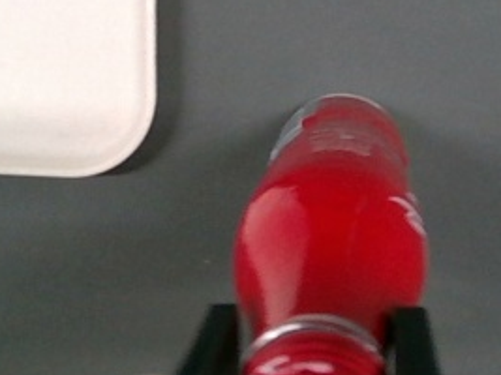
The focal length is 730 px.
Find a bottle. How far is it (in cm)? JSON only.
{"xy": [333, 239], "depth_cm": 16.3}
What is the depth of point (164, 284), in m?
0.300
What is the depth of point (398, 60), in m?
0.287
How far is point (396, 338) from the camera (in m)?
0.133
